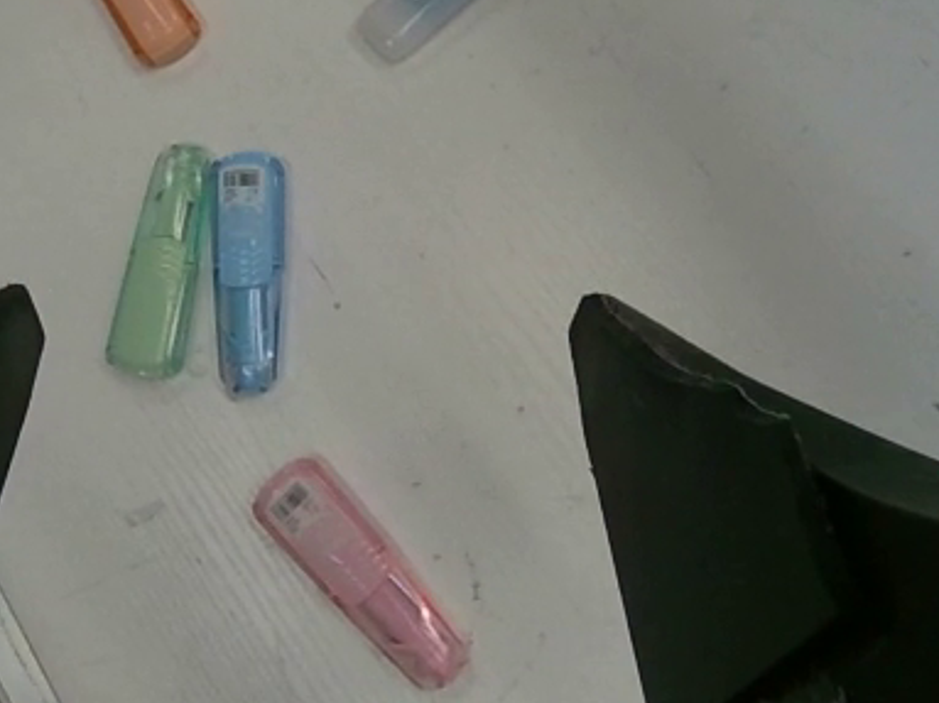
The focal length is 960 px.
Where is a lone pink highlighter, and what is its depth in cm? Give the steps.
Position in the image: (361, 569)
Endpoints: (275, 475), (457, 674)
Size in the image = √((457 - 275)² + (674 - 475)²) = 270 px
Physical size ≈ 8.5 cm
Distance = focal length · physical size / size in the image = 960 · 8.5 / 270 = 30.2 cm
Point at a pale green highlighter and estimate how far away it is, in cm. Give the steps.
Position in the image: (155, 258)
Endpoints: (141, 376), (184, 145)
Size in the image = √((184 - 141)² + (376 - 145)²) = 235 px
Physical size ≈ 8.5 cm
Distance = focal length · physical size / size in the image = 960 · 8.5 / 235 = 34.7 cm
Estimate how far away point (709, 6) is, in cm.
34.9
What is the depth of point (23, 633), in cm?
33.2
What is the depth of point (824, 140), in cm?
33.3
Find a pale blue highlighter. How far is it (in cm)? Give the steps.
Position in the image: (248, 270)
Endpoints: (248, 153), (248, 395)
Size in the image = 395 - 153 = 242 px
Physical size ≈ 8.5 cm
Distance = focal length · physical size / size in the image = 960 · 8.5 / 242 = 33.7 cm
